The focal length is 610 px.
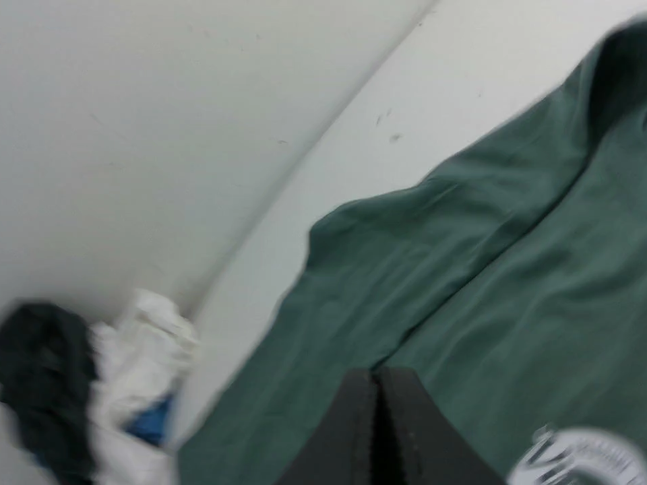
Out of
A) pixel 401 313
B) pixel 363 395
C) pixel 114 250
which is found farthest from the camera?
pixel 114 250

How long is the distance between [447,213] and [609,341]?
183 millimetres

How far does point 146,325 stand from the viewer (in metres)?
0.81

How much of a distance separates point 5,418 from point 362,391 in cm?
105.5

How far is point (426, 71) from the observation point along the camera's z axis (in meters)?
0.64

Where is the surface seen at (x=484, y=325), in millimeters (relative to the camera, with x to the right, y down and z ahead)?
(89, 46, 333)

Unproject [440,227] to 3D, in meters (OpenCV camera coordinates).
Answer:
(0.082, -0.011, 0.425)

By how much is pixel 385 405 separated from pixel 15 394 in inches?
31.88

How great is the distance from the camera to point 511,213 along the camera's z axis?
1.212 feet

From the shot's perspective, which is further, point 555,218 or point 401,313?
point 401,313

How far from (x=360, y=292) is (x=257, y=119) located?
1.255 ft

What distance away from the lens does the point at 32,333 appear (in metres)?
0.81

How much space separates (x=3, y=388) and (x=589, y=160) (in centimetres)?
74.6

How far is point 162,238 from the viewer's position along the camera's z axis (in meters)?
0.85

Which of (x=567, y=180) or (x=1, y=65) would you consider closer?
(x=567, y=180)

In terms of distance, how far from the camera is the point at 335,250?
20.39 inches

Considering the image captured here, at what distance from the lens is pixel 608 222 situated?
0.991 ft

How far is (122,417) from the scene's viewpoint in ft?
2.55

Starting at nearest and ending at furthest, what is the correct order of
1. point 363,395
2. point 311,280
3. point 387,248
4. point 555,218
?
point 363,395, point 555,218, point 387,248, point 311,280

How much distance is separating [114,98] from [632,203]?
61.5 cm

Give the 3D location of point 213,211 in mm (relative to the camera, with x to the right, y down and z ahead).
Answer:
(-147, -42, 835)

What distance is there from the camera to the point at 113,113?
0.75 meters

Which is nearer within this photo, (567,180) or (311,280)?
(567,180)
